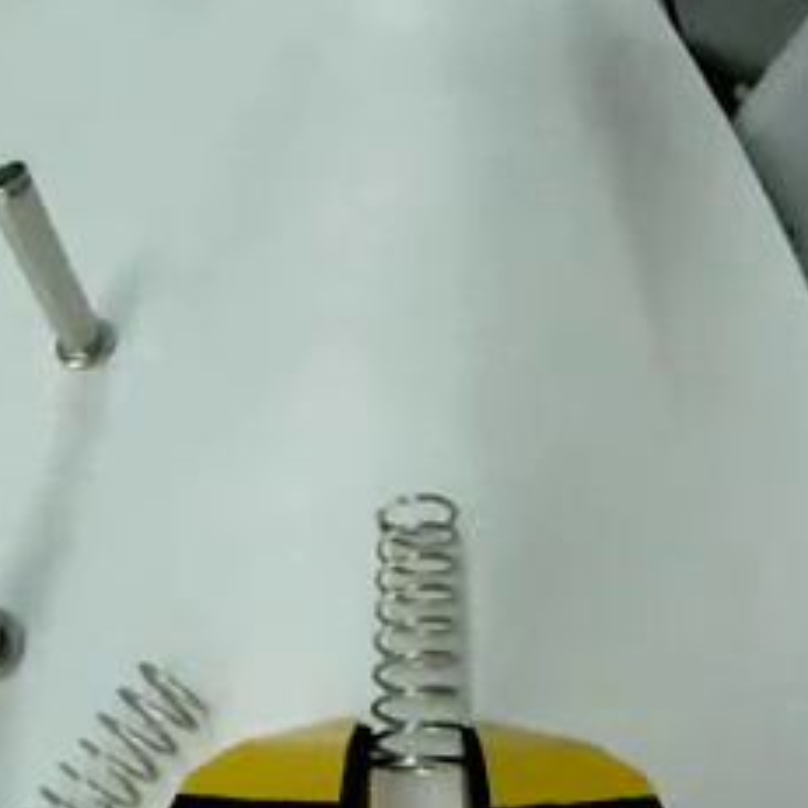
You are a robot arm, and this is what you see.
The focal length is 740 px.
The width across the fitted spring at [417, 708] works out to 17 millimeters.
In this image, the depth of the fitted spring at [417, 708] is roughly 129 millimeters.
